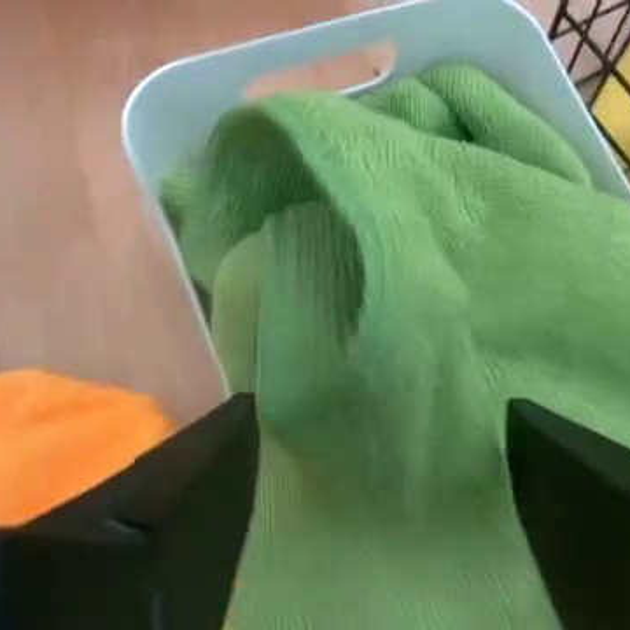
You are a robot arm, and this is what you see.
Would the test x < width / 2 evaluate to true for the green towel at (566, 305)?
no
Sweeping sideways from the photo's centre, which direction gets you to the edge without ever passing the green towel at (566, 305), left or right?
left
